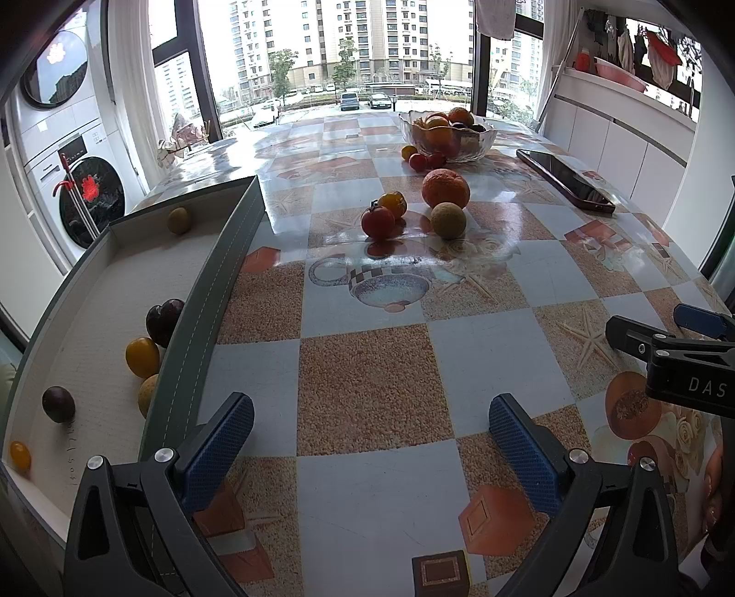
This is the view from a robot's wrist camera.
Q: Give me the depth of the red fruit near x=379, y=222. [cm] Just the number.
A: 18.2
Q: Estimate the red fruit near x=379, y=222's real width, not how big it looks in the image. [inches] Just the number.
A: 0.9
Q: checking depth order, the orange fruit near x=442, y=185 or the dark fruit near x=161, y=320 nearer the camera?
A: dark fruit
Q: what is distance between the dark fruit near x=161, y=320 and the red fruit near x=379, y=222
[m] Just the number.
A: 0.148
